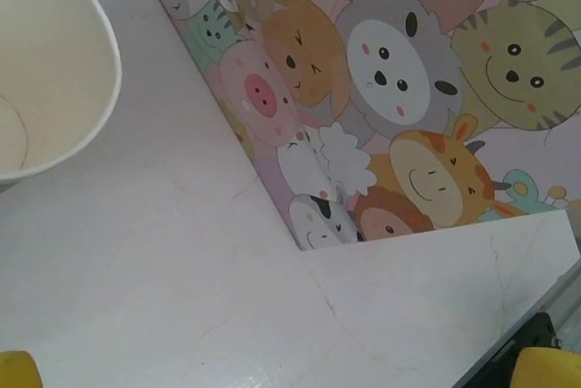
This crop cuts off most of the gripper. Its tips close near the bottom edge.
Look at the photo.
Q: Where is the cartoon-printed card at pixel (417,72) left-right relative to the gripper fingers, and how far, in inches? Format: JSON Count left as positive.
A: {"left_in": -2.5}
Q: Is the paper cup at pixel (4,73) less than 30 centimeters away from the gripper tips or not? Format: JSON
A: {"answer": true}
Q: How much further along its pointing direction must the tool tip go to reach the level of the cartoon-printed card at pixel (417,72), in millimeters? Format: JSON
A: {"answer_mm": 142}
